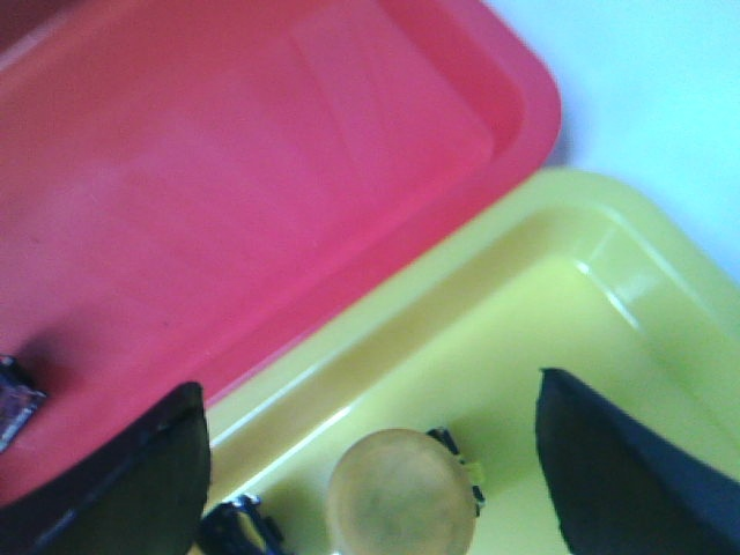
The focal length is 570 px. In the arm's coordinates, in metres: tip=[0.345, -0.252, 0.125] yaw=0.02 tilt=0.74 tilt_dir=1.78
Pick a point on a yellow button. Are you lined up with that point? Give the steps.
Yellow button: at (399, 491)
Where the gripper would land if it went straight down: (406, 435)
Error right in the picture ≈ -0.002 m
Error up in the picture ≈ -0.014 m
Picture right, in the arm's axes = (cos(yaw), sin(yaw)) = (cos(0.02), sin(0.02)) = (1.000, 0.020)
Picture up, in the arm's axes = (-sin(yaw), cos(yaw)) = (-0.020, 1.000)
Move = error right × picture right + error up × picture up = -0.002 × (1.000, 0.020) + (-0.014) × (-0.020, 1.000) = (-0.002, -0.014) m
Goal = tip + move = (0.345, -0.252) + (-0.002, -0.014) = (0.343, -0.266) m
Distance to move = √((-0.002)² + (-0.014)²) = 0.014 m
Lined up (within 0.02 m)? 0.014 < 0.02, so yes
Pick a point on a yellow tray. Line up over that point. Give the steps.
Yellow tray: at (601, 290)
Where the gripper would land if it went straight down: (406, 435)
Error right in the picture ≈ 0.070 m
Error up in the picture ≈ 0.057 m
Picture right, in the arm's axes = (cos(yaw), sin(yaw)) = (cos(0.02), sin(0.02)) = (1.000, 0.020)
Picture up, in the arm's axes = (-sin(yaw), cos(yaw)) = (-0.020, 1.000)
Move = error right × picture right + error up × picture up = 0.070 × (1.000, 0.020) + 0.057 × (-0.020, 1.000) = (0.069, 0.058) m
Goal = tip + move = (0.345, -0.252) + (0.069, 0.058) = (0.414, -0.194) m
Distance to move = √(0.069² + 0.058²) = 0.090 m
Lined up before moving (within 0.02 m)? 0.090 ≥ 0.02, so no
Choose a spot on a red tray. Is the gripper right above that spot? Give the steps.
Red tray: at (232, 174)
Where the gripper would land if it went straight down: (406, 435)
Error right in the picture ≈ -0.085 m
Error up in the picture ≈ 0.127 m
Picture right, in the arm's axes = (cos(yaw), sin(yaw)) = (cos(0.02), sin(0.02)) = (1.000, 0.020)
Picture up, in the arm's axes = (-sin(yaw), cos(yaw)) = (-0.020, 1.000)
Move = error right × picture right + error up × picture up = -0.085 × (1.000, 0.020) + 0.127 × (-0.020, 1.000) = (-0.088, 0.125) m
Goal = tip + move = (0.345, -0.252) + (-0.088, 0.125) = (0.257, -0.127) m
Distance to move = √((-0.088)² + 0.125²) = 0.153 m
Lined up (within 0.02 m)? 0.153 ≥ 0.02, so no
